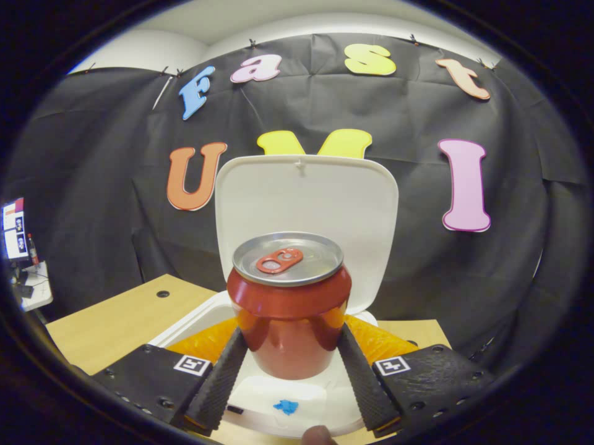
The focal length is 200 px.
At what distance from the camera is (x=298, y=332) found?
0.080 metres

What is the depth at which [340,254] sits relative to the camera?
0.315 feet

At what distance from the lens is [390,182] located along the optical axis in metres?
0.170

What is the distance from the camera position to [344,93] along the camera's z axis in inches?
20.02

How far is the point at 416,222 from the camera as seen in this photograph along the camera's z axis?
1.534 ft

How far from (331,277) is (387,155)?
0.529 m

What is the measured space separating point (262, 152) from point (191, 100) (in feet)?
1.985

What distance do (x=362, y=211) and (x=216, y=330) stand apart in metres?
0.167

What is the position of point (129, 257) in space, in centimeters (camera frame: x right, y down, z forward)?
(-94.2, 21.0, 79.0)

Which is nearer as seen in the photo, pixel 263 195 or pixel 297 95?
pixel 263 195

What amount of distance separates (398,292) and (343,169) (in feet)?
1.687

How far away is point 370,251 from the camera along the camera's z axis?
0.186 m

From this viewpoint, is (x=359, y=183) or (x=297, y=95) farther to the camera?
(x=297, y=95)

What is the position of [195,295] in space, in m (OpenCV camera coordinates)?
(-0.396, 0.318, 0.649)

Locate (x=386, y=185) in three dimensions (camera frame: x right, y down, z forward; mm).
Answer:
(85, -40, 171)

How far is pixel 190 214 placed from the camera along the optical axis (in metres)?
0.701

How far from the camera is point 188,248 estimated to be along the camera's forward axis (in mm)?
716

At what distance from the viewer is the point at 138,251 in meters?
0.840

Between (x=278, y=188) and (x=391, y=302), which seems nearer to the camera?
(x=278, y=188)

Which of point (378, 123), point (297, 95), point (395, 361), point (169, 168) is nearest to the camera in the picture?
point (395, 361)

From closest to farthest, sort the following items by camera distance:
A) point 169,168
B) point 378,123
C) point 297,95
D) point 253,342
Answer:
point 253,342
point 378,123
point 297,95
point 169,168

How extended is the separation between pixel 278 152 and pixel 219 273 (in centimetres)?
53.7

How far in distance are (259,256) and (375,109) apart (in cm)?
63.2
